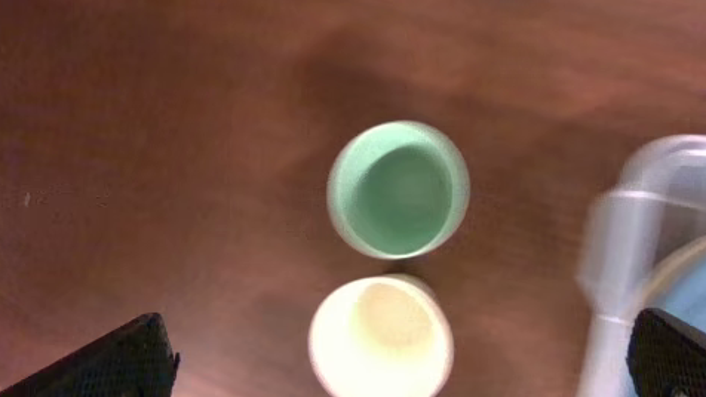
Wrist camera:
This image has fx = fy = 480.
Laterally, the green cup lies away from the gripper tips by 0.5 centimetres to the left.
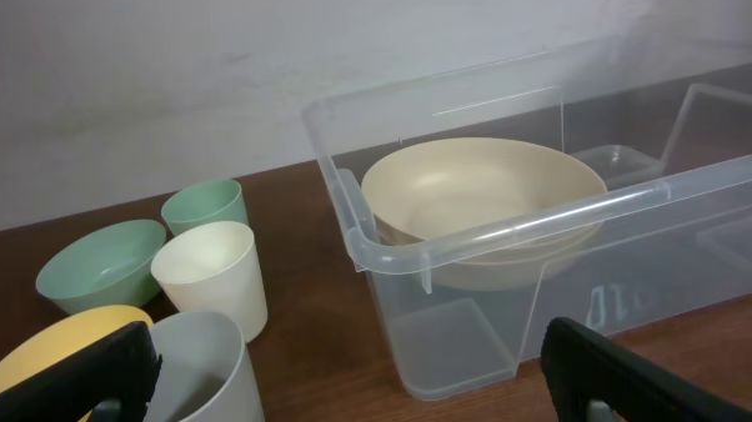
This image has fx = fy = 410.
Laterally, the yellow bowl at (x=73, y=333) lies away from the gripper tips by 21.9 centimetres to the left.
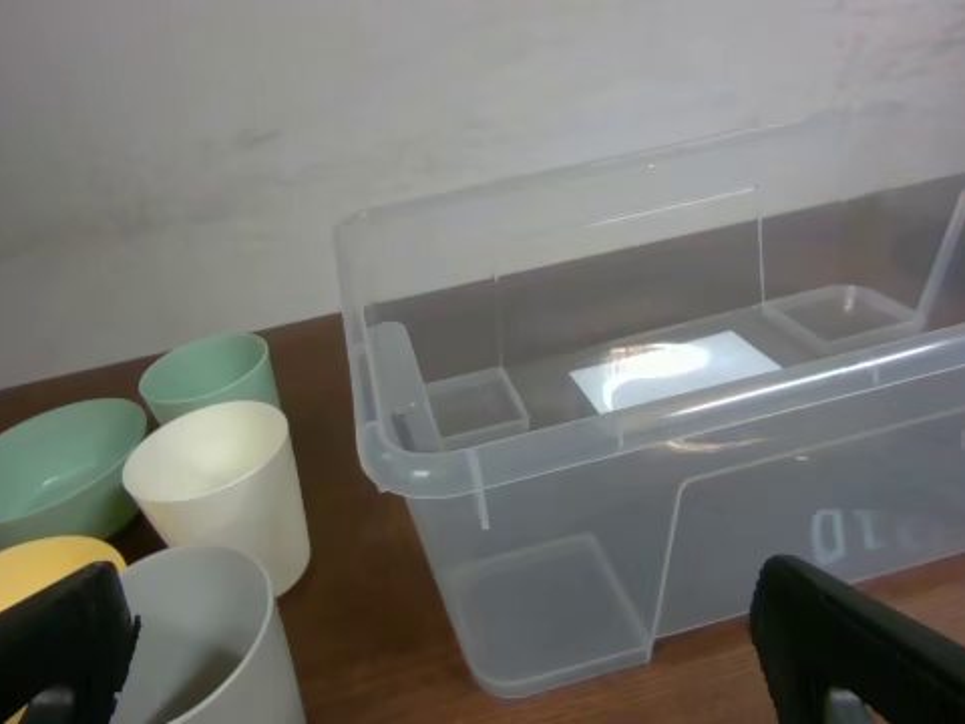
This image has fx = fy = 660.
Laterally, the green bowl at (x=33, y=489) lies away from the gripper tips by 27.8 centimetres to the left.
